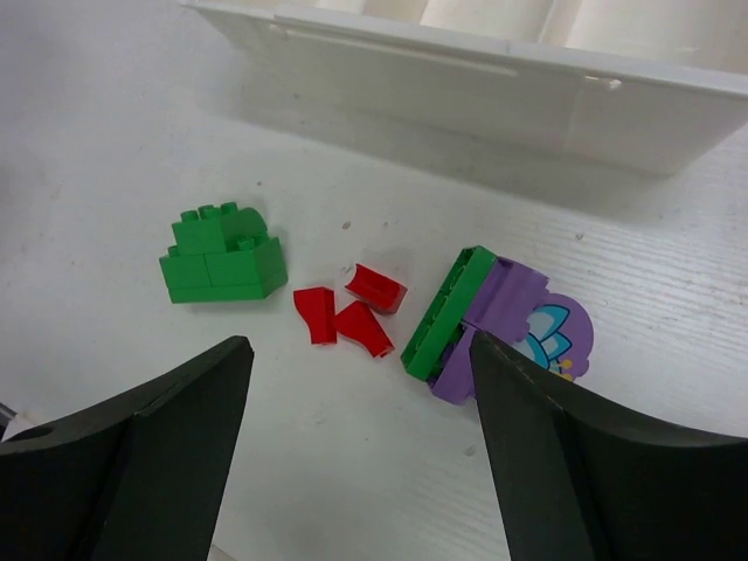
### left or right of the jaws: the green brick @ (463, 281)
Right

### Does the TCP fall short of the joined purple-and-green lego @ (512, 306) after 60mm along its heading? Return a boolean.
False

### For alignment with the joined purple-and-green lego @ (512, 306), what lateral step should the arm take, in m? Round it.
Right by 0.06m

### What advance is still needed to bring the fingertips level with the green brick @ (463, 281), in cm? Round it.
About 5cm

